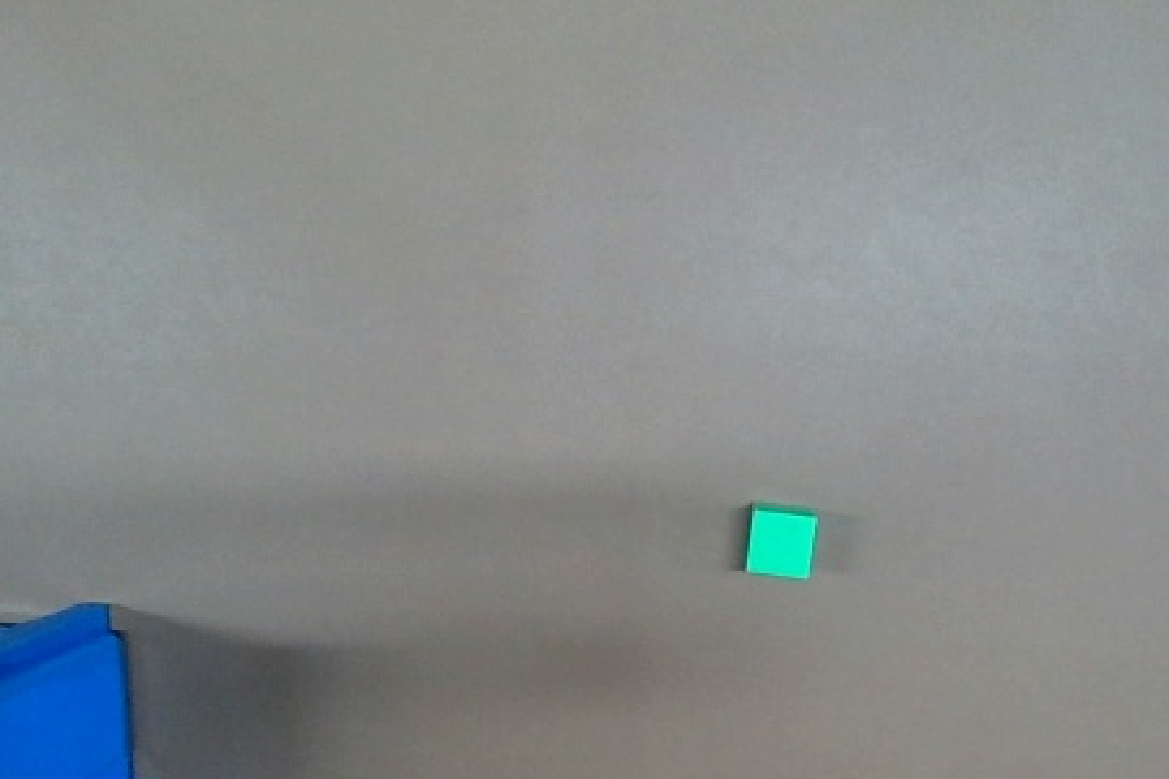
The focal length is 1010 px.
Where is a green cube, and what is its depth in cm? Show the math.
Pixel: (779, 532)
Opposite edges: (777, 577), (786, 507)
Apparent size = sqrt((786 - 777)**2 + (577 - 507)**2) = 71 px
True size ~ 3.9 cm
Distance from the camera = focal length * true size / apparent size = 1010 * 3.9 / 71 = 55.5 cm
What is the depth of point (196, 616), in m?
0.61
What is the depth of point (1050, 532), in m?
0.58
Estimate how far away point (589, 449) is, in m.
0.58
